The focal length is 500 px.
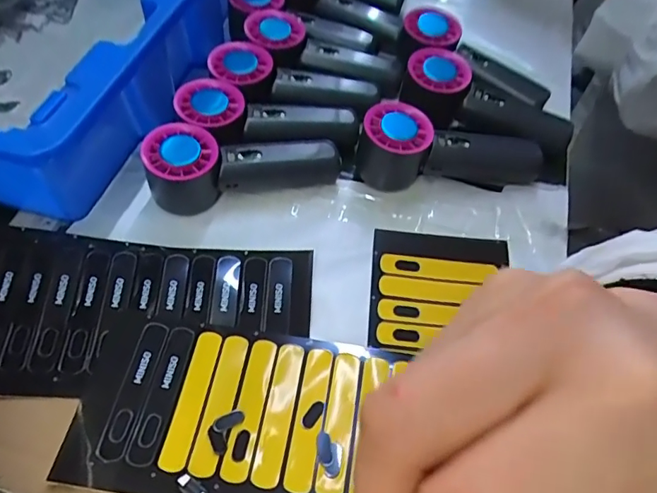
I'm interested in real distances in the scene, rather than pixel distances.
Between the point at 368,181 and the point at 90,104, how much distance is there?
221mm

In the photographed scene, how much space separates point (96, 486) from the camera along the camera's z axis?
0.302 meters

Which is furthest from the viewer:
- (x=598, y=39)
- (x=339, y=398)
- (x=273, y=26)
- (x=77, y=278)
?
(x=598, y=39)

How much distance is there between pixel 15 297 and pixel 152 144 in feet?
0.481

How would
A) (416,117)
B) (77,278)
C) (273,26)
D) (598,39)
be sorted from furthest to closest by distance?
(598,39) > (273,26) > (416,117) > (77,278)

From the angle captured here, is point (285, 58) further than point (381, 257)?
Yes

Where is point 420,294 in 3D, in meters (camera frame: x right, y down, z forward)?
(0.069, 0.036, 0.379)

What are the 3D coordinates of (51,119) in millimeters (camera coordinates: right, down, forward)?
(-183, -84, 333)

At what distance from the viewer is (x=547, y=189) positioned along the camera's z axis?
0.438 meters

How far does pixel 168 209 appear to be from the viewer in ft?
1.357

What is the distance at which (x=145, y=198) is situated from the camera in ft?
1.364

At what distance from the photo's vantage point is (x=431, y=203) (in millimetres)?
425

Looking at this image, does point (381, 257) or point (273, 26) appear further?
point (273, 26)

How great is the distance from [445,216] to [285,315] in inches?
6.23

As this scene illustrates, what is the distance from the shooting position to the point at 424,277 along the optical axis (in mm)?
385

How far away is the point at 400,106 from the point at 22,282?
1.031 feet

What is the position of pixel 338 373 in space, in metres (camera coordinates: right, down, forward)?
(0.006, 0.086, 0.339)

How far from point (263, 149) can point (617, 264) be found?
273mm

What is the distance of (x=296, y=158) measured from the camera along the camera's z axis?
413 mm

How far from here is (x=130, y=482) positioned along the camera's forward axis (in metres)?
0.302

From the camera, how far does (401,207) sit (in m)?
0.424

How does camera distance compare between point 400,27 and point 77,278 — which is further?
point 400,27

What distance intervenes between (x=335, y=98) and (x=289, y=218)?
0.135 meters
